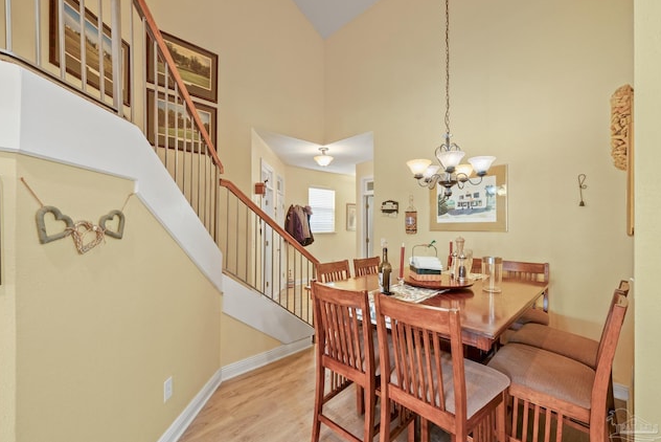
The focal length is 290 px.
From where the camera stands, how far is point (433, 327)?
1.15m

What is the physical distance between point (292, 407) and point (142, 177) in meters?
1.84

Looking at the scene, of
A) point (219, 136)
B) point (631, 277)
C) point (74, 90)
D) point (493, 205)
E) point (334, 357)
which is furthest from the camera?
point (219, 136)

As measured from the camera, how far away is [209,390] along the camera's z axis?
7.33 feet

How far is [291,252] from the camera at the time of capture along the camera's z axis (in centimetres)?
578

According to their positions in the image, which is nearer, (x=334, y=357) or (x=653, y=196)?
(x=653, y=196)

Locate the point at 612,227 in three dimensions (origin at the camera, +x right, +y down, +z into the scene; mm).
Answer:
(2239, 54, 2283)

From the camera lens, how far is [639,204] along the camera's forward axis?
0.73 meters

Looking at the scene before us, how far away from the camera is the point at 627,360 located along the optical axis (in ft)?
7.27

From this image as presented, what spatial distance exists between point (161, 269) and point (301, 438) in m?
1.35

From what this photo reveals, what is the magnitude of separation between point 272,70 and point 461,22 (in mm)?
2405

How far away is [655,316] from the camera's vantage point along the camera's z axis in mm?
718

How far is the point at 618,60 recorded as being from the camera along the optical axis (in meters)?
2.28

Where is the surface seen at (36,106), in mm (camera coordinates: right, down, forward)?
(-955, -372, 932)

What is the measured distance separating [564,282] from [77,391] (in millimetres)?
3338

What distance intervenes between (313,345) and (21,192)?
2811 millimetres

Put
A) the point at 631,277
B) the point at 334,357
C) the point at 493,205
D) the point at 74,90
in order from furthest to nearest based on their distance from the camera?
1. the point at 493,205
2. the point at 631,277
3. the point at 334,357
4. the point at 74,90

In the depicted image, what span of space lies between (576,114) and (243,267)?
3.81 metres

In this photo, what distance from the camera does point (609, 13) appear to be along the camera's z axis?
2323 mm

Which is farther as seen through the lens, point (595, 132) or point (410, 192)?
point (410, 192)

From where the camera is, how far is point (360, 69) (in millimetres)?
4199

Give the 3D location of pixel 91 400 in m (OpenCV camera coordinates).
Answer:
(-1.01, 0.76, 1.21)

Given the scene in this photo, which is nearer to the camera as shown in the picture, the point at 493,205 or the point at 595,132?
the point at 595,132
